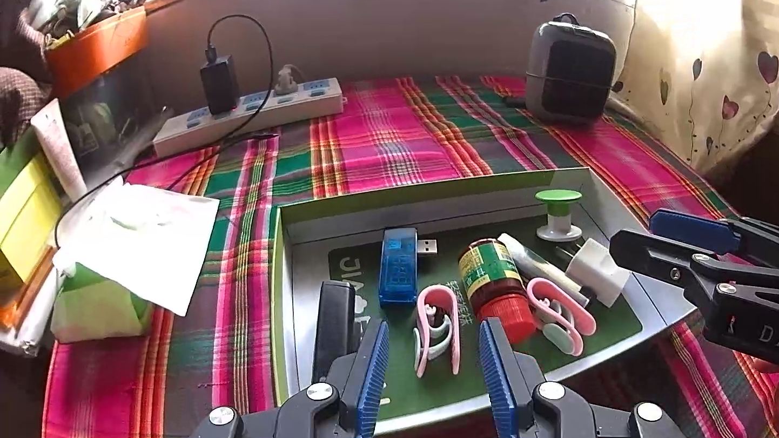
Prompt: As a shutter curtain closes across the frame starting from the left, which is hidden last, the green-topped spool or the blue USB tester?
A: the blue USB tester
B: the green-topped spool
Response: B

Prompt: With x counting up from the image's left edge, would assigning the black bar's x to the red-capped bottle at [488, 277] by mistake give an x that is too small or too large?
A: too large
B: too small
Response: B

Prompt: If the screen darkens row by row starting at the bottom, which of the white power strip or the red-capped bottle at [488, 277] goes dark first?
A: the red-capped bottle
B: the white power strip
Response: A

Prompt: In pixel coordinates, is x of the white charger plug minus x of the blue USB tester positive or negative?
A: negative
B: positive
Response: B

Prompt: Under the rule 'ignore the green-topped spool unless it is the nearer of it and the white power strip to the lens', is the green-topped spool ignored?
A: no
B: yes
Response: A

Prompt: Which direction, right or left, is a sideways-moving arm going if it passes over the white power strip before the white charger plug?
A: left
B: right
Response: B

